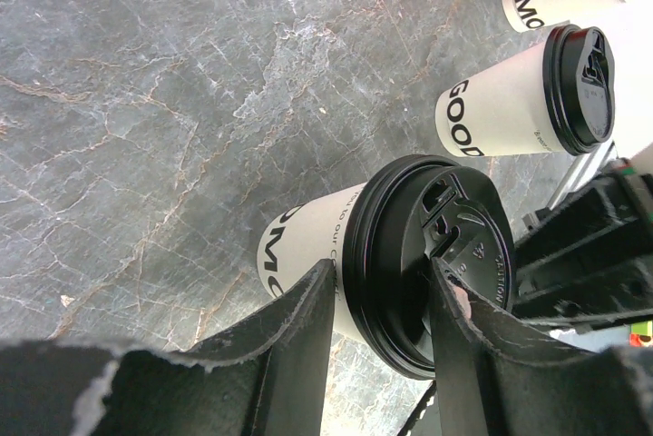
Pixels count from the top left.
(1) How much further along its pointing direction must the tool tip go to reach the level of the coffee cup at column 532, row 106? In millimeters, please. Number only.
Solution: 144
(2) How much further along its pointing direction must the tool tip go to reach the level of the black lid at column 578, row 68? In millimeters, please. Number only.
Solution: 149
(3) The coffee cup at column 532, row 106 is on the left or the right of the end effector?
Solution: right
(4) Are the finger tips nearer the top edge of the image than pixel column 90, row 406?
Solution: yes
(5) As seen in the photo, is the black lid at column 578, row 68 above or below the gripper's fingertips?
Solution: above
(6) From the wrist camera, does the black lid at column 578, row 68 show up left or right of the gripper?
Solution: right
